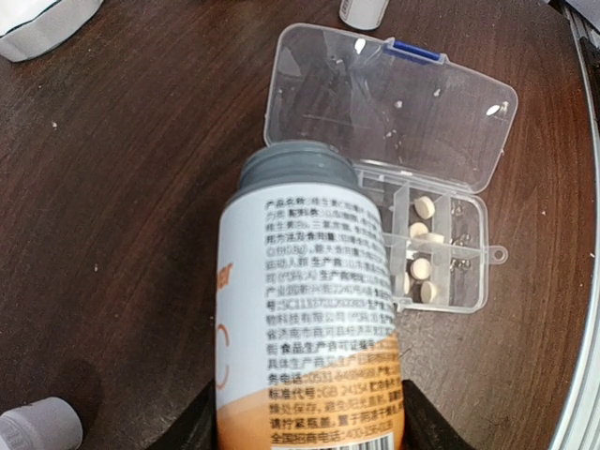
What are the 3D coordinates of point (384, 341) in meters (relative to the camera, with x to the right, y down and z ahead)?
(0.018, 0.026, 0.071)

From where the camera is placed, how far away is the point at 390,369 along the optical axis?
70mm

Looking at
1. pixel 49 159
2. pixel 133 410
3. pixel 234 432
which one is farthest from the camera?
pixel 49 159

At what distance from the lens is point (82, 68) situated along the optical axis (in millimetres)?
175

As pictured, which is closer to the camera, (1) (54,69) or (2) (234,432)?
(2) (234,432)

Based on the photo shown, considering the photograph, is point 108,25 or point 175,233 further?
point 108,25

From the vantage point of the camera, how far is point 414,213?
0.166m

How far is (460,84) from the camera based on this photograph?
13.1cm

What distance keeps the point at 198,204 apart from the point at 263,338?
0.369ft

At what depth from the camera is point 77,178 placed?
155 millimetres

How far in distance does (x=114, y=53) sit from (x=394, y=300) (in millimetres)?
254

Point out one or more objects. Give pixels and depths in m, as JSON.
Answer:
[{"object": "hinged lid", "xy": [394, 103], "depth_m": 0.141}, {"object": "orange-and-white pill bottle", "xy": [305, 319], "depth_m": 0.067}]

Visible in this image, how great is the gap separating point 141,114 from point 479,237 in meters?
0.216

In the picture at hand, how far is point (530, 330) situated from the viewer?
0.164 metres

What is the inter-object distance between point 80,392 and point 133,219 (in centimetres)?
10.2

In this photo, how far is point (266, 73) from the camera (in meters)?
0.187

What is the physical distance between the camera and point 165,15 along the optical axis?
19.5cm

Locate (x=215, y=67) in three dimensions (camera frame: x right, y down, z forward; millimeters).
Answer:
(-62, -112, 184)
